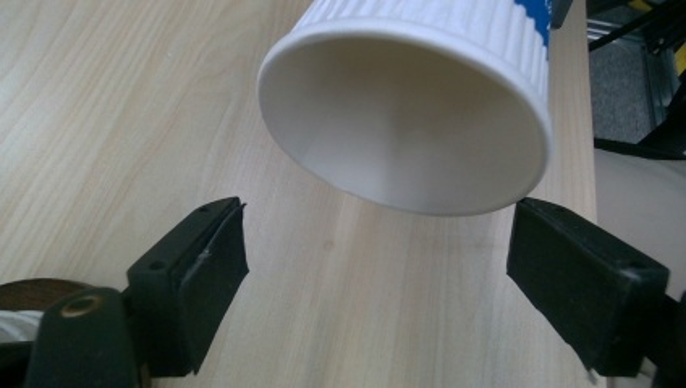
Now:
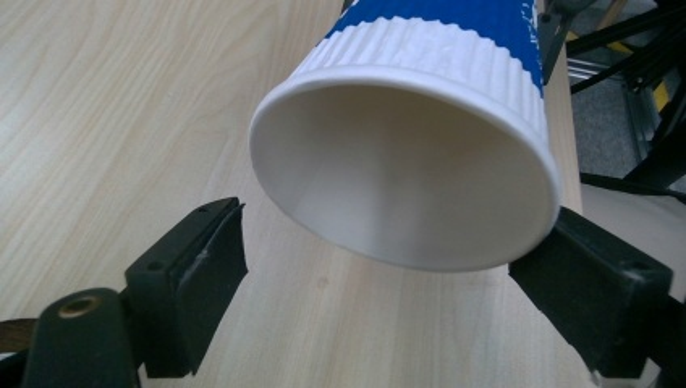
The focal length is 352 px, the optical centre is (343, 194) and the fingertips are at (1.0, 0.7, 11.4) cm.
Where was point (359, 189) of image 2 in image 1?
[367, 142]
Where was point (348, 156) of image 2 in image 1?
[354, 109]
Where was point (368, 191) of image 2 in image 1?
[374, 147]
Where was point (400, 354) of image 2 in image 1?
[406, 314]
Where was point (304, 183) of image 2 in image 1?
[313, 135]
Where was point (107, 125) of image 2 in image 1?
[107, 86]
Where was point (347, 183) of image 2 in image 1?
[352, 139]
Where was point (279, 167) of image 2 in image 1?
[288, 118]
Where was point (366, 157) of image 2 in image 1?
[373, 112]
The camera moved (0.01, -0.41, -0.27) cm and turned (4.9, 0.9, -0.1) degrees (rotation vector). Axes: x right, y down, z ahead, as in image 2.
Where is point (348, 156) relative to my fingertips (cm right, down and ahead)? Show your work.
In image 1: (354, 109)
Lens distortion: small
Corrected for the turn = (354, 109) rotated by (-4.9, -0.9, 0.1) degrees = (348, 140)
Disparity in y = 140 − 156 = -16 px
Pixels from centre = 140 − 194 = -54 px
Depth = (focal length × move down − pixels from centre × move ahead) ÷ disparity = (352 × (-0.41) − (-54) × (-0.27)) ÷ (-16) = (-144.32 − 14.58) ÷ (-16) = -158.9 ÷ (-16) = 9.9 cm
Right of the camera = (x − centre x) × depth ÷ focal length = (348 − 343) × 9.9 ÷ 352 = 0.1 cm
Down from the camera = (y − centre y) × depth ÷ focal length = (156 − 194) × 9.9 ÷ 352 = -1.1 cm
From the fingertips = (right, down, depth) − fingertips = (0.1, -1.1, 9.9) − (1.0, 0.7, 11.4) = (-0.9, -1.8, -1.5) cm
Between the fingers? no
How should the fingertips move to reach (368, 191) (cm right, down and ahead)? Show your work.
In image 1: (374, 147)
Lens distortion: small
Corrected for the turn = (374, 147) rotated by (-4.9, -0.9, 0.1) degrees = (368, 177)
Disparity in y = 177 − 191 = -14 px
Pixels from centre = 177 − 194 = -17 px
Depth = (focal length × move down − pixels from centre × move ahead) ÷ disparity = (352 × (-0.41) − (-17) × (-0.27)) ÷ (-14) = (-144.32 − 4.59) ÷ (-14) = -148.91 ÷ (-14) = 10.6 cm
Right of the camera = (x − centre x) × depth ÷ focal length = (368 − 343) × 10.6 ÷ 352 = 0.8 cm
Down from the camera = (y − centre y) × depth ÷ focal length = (191 − 194) × 10.6 ÷ 352 = -0.1 cm
From the fingertips = (right, down, depth) − fingertips = (0.8, -0.1, 10.6) − (1.0, 0.7, 11.4) = (-0.2, -0.8, -0.8) cm
Between the fingers? maybe
